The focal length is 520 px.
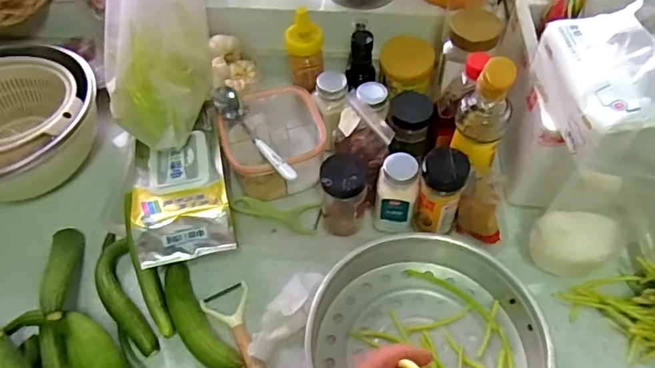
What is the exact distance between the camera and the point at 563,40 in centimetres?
56.3

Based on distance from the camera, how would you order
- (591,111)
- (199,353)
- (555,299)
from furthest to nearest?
(555,299) > (199,353) > (591,111)

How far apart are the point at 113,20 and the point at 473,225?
0.51 m

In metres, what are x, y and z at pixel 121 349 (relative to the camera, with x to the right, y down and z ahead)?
(-0.239, 0.191, 0.599)

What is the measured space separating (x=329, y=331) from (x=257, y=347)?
0.09m

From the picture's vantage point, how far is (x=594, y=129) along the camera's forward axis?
1.689 feet

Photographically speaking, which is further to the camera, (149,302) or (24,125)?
(24,125)

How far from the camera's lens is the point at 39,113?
74.7 centimetres

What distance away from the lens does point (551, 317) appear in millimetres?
622

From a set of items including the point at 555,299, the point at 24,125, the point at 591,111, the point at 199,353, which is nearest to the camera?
the point at 591,111

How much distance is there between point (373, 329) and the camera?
62.1 centimetres

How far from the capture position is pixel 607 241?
63.9 cm

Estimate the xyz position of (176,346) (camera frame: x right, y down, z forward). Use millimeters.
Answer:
(-180, 193, 615)

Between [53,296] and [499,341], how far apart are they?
51.5cm

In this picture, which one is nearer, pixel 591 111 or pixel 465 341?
pixel 591 111

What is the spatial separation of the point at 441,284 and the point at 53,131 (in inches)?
20.79

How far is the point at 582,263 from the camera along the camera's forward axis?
63.2cm

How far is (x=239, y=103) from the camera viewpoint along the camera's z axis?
2.369ft

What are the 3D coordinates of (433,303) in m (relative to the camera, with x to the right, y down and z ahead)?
(0.130, 0.145, 0.631)

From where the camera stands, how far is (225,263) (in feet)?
2.23

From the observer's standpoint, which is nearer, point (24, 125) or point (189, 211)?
point (189, 211)

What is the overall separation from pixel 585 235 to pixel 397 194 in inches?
9.14

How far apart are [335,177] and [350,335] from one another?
0.19 m
